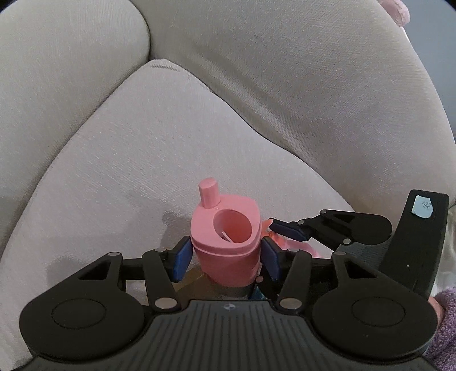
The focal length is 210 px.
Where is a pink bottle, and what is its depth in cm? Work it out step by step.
Position in the image: (227, 243)
Edges: (190, 229), (261, 236)
Apparent size = sqrt((261 - 190)**2 + (236 - 229)**2) = 71 px
True size ~ 4.6 cm
Distance from the camera = focal length * true size / apparent size = 210 * 4.6 / 71 = 13.6 cm
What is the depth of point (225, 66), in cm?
29.4
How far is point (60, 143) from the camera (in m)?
0.180
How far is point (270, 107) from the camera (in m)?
0.326
